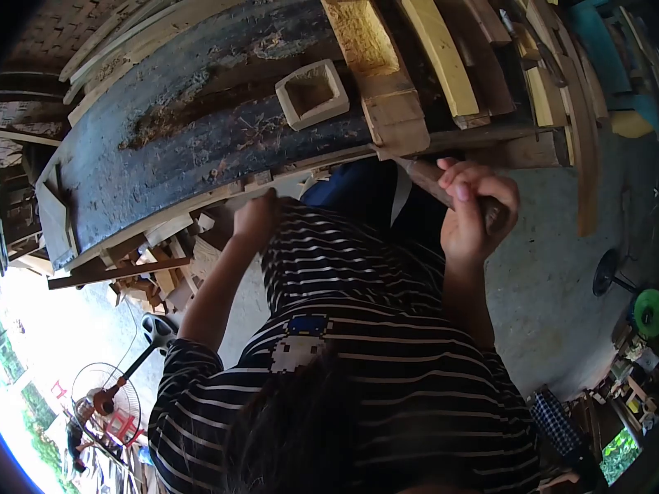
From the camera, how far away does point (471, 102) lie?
1.002 feet

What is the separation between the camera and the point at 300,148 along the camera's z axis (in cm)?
40.4

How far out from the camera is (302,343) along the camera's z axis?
201 mm

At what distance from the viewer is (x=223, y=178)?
0.427 metres

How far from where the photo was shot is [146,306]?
3.909 feet

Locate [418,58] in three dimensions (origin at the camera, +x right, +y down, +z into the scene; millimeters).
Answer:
(154, -338, 339)

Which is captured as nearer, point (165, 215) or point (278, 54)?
point (278, 54)

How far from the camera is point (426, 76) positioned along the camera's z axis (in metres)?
0.352

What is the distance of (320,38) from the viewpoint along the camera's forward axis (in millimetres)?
351

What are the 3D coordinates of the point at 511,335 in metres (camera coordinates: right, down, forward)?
(1.223, 0.601, 1.312)

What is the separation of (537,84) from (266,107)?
533 millimetres

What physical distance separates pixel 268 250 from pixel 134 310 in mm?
1646

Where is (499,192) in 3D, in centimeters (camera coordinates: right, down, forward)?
(14.0, -4.6, 17.1)

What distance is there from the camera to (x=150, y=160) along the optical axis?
16.62 inches

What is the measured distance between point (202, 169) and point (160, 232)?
895mm

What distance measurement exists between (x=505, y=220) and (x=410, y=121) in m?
0.239

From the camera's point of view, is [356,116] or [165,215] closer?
[356,116]

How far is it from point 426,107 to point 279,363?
1.458 feet

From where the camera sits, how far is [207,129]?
0.401 m

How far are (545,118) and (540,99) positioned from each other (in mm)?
41
